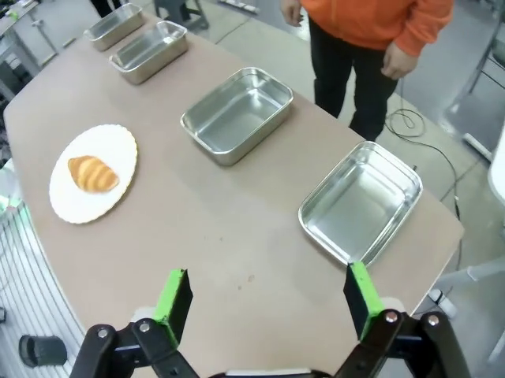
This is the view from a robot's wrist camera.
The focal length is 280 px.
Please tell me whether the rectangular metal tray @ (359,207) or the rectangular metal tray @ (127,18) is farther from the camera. the rectangular metal tray @ (127,18)
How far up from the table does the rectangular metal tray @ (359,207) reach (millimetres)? 46 mm
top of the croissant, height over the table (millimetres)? 51 mm
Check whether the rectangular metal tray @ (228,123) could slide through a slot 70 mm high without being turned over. yes
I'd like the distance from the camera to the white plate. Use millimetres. 532 mm
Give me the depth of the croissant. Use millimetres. 466 mm
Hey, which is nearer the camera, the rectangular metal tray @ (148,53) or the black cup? the black cup
